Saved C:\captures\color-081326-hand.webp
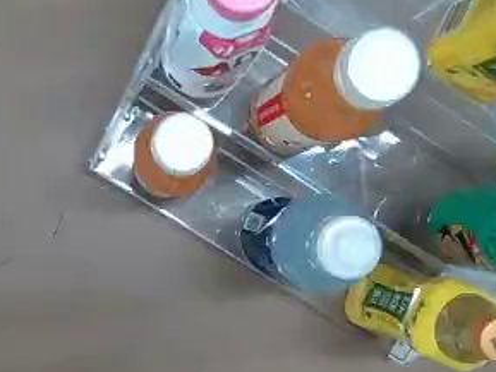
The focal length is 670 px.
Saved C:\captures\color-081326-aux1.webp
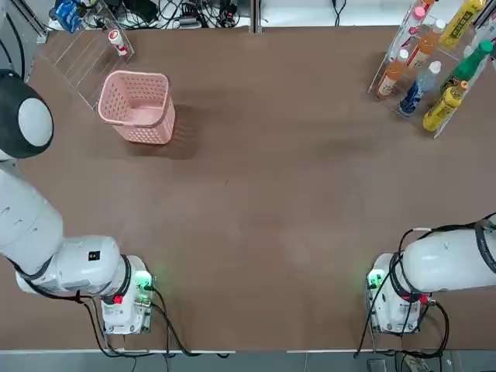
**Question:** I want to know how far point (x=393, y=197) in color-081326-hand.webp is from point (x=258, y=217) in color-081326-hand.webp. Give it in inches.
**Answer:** 4.6 inches

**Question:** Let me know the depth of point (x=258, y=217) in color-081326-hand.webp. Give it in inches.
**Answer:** 23.3 inches

